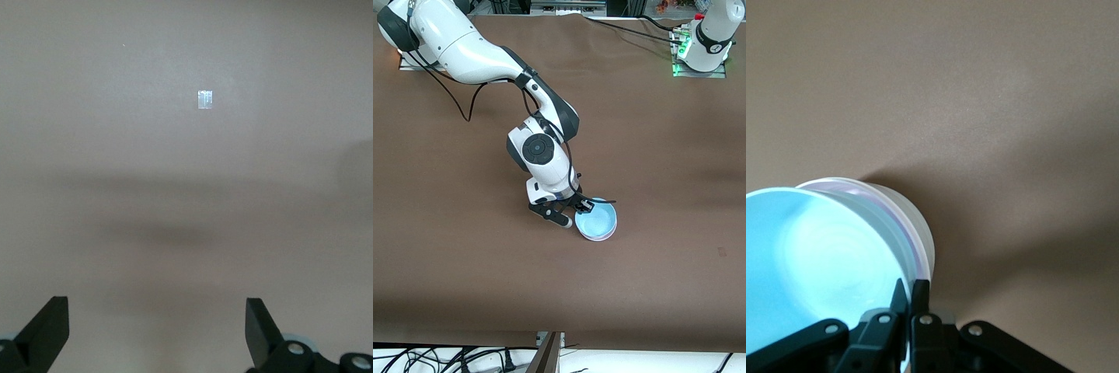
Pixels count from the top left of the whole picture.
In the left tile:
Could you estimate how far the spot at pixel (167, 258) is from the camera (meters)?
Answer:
Around 0.578 m.
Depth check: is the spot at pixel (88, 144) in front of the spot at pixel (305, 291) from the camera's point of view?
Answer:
Yes.
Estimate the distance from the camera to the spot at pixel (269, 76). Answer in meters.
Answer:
Around 0.517 m.
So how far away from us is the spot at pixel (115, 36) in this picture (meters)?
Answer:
Around 0.490 m.
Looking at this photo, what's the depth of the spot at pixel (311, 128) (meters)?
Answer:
Around 0.540 m.
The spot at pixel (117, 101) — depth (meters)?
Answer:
Around 0.512 m.
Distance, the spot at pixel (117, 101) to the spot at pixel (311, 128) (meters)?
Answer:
Around 0.343 m.
